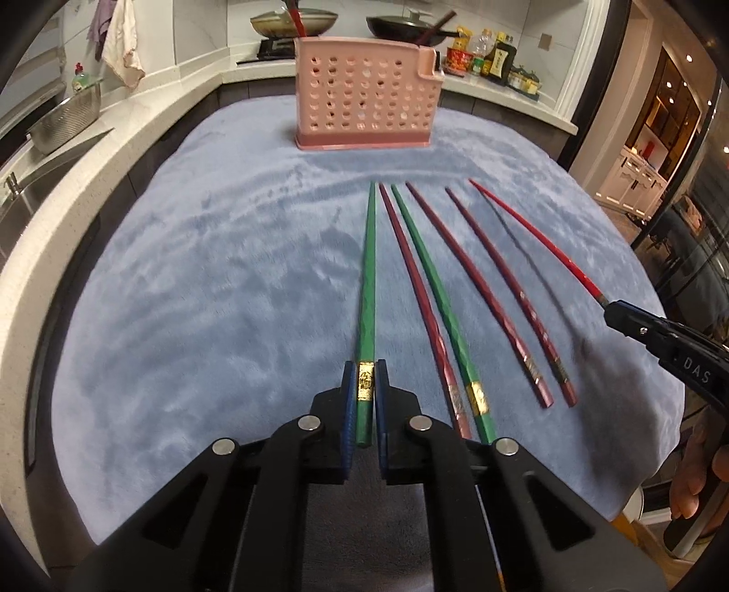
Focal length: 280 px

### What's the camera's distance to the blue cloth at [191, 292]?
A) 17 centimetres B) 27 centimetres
A

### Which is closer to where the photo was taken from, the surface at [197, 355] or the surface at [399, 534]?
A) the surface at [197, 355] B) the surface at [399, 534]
B

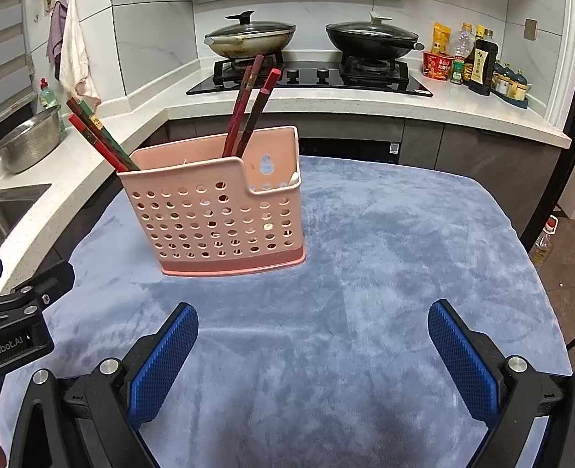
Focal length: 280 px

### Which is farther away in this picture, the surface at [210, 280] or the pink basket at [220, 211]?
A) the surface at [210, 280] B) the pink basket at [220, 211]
A

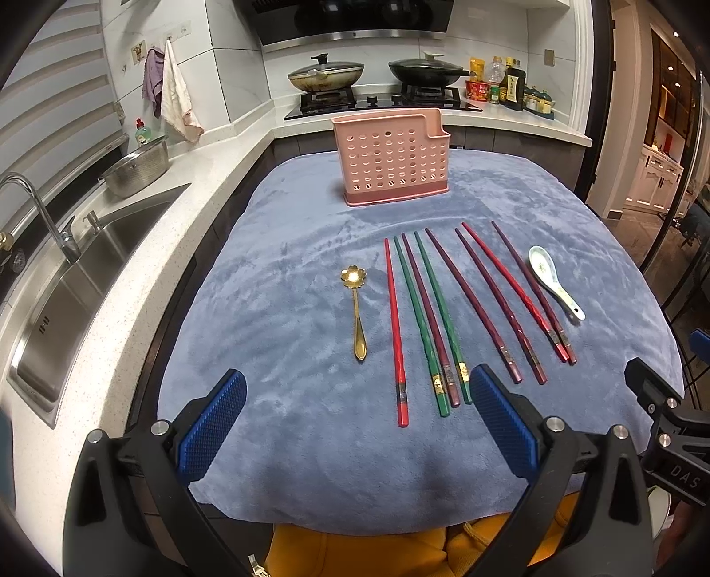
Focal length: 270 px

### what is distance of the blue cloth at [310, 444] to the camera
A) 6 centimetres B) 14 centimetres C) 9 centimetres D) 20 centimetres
D

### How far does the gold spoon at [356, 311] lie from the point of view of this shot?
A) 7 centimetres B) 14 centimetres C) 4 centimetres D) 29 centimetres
D

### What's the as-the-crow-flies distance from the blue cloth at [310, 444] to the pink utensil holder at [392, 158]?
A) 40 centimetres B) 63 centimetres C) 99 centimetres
A

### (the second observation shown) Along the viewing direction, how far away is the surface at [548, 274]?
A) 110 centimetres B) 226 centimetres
A

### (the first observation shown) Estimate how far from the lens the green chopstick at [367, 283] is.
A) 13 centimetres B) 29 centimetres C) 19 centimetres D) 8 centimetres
C

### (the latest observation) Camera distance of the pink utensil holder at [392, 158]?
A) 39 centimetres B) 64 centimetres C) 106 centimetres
A

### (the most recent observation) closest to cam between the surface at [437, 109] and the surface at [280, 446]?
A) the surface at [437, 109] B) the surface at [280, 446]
B

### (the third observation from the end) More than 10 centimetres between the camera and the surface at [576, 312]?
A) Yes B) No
A

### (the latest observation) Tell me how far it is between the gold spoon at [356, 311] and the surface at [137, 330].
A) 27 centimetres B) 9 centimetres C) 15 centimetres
A

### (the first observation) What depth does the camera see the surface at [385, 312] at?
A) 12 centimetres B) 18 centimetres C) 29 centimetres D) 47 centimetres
B

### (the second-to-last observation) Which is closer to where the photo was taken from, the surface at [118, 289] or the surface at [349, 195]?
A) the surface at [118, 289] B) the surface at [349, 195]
A

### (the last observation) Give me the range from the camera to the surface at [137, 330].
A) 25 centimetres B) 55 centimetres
A

